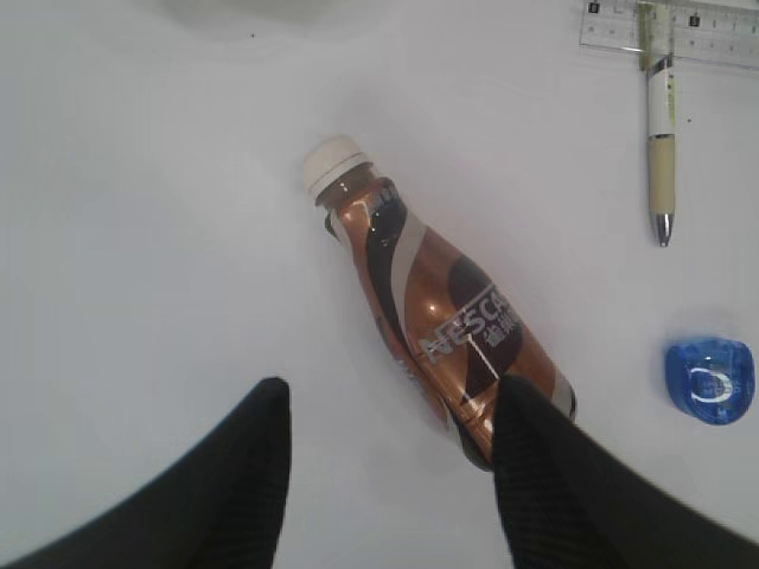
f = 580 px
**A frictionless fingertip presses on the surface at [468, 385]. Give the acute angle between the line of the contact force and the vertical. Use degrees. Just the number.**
16

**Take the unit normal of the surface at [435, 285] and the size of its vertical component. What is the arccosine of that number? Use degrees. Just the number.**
18

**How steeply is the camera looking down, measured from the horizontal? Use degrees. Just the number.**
88

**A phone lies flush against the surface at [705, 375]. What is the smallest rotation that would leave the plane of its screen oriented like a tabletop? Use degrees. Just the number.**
10

